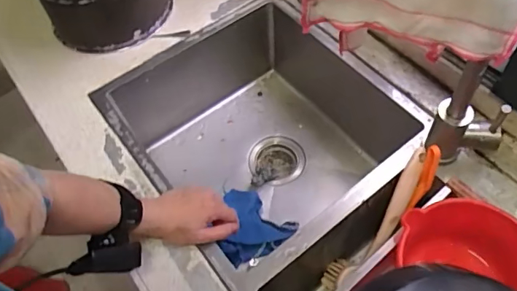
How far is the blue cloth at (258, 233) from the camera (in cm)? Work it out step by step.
Edge pixels: (218, 245), (298, 226)
Real span: about 14.3 cm
Apparent span = sqrt((298 - 218)^2 + (245 - 226)^2) = 82 px
Focal length: about 470 px
Depth = focal length * real span / apparent span = 470 * 14.3 / 82 = 82.0 cm
